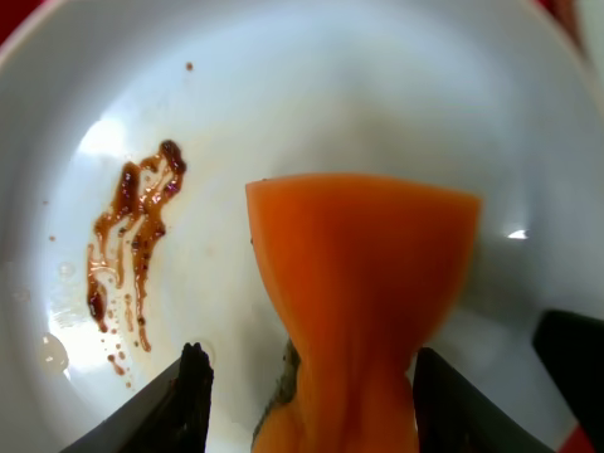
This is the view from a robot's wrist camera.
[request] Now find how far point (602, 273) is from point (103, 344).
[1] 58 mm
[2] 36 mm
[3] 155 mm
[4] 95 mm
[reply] 3
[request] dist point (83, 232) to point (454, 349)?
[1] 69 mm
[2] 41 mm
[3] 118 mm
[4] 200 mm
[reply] 3
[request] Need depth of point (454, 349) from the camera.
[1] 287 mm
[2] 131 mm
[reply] 2
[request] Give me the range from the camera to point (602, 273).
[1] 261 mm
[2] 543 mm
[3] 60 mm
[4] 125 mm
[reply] 4
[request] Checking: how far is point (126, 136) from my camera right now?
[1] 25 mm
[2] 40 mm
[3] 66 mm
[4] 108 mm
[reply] 4
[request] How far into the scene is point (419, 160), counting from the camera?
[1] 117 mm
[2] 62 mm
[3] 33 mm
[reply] 1
